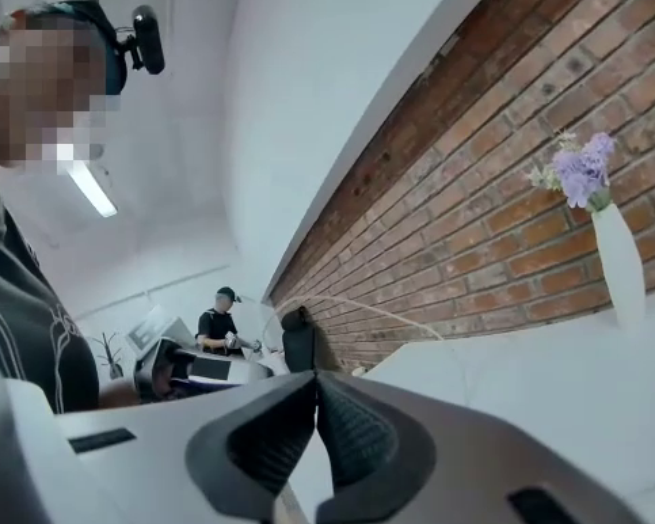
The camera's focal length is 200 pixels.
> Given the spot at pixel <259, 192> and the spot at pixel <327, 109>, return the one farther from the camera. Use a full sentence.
Between the spot at pixel <327, 109> and the spot at pixel <259, 192>, the one that lies farther from the camera is the spot at pixel <259, 192>.
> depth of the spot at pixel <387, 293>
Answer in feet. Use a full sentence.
The camera's distance to the spot at pixel <387, 293> comes out to 2.7 feet.
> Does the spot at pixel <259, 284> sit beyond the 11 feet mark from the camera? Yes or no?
No.
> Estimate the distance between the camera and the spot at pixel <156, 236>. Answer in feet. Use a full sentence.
Measured from the camera, the spot at pixel <156, 236> is 8.1 feet away.
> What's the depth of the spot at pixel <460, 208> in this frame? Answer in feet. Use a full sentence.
From the lens, the spot at pixel <460, 208> is about 1.6 feet away.
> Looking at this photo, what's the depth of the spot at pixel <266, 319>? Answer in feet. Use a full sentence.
In camera coordinates, the spot at pixel <266, 319> has a depth of 8.8 feet.
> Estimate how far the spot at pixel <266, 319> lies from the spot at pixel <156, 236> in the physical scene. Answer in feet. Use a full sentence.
Between the spot at pixel <156, 236> and the spot at pixel <266, 319>, the distance is 6.9 feet.
